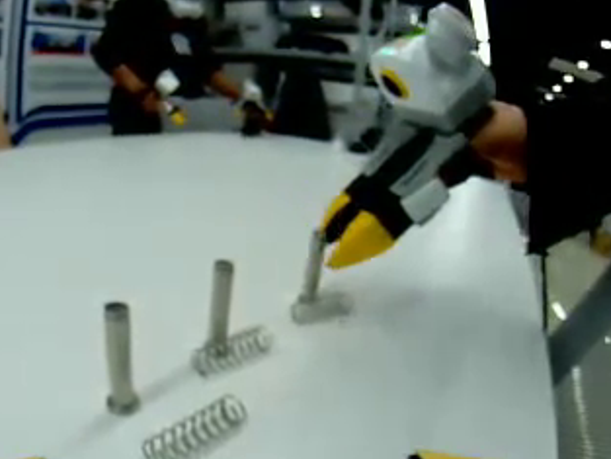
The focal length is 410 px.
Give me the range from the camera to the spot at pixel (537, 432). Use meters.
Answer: 0.209 meters
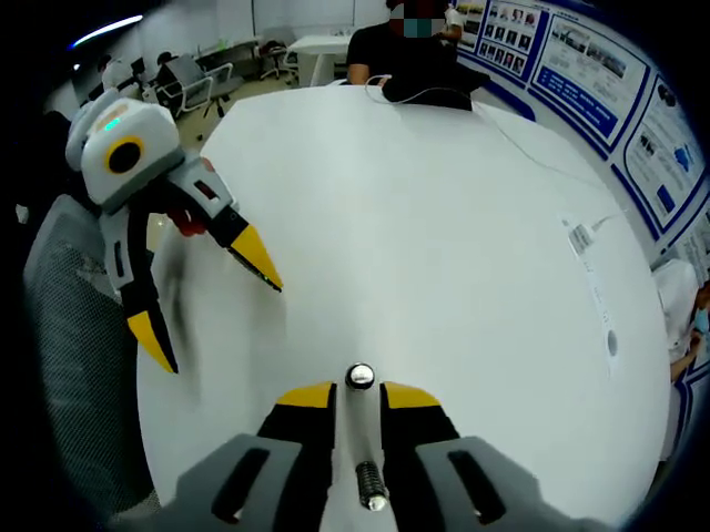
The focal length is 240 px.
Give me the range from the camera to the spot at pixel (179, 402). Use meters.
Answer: 0.135 meters
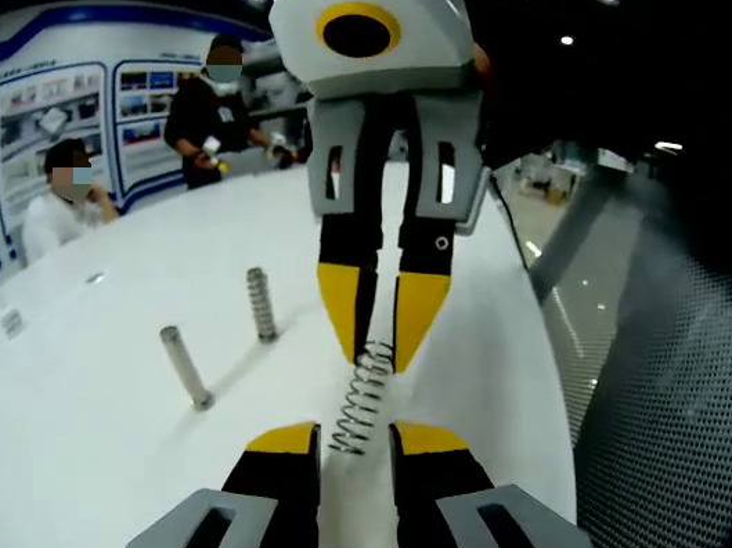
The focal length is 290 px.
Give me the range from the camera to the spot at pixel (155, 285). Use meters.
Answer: 0.295 meters
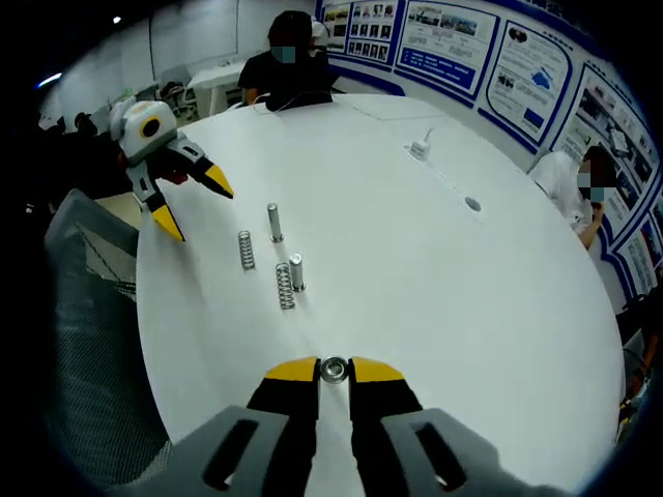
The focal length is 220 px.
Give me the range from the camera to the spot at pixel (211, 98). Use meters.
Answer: 1.284 meters
